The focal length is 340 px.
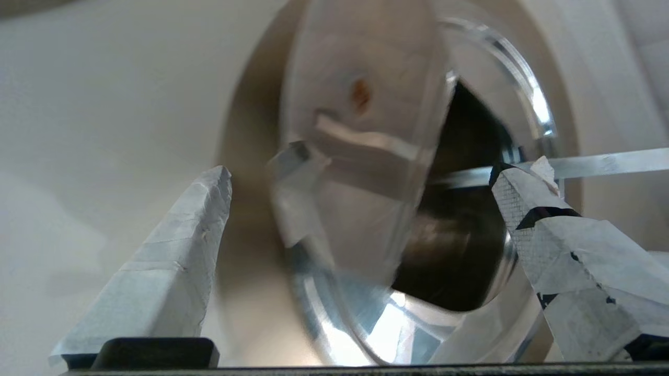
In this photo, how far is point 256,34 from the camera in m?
0.15

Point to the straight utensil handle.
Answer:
[601,164]

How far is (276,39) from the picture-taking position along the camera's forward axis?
0.15m

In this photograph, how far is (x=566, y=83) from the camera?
27.7cm

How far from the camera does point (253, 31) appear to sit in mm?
154

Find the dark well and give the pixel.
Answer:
(460, 250)

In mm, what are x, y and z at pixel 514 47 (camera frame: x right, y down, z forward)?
(121, -96, 227)

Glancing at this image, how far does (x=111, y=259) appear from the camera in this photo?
0.13 metres

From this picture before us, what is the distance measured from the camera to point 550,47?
0.26 metres

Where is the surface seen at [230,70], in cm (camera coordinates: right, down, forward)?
(-4.7, -5.3, 15.0)

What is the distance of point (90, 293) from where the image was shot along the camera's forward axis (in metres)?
0.12

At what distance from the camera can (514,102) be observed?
233 millimetres
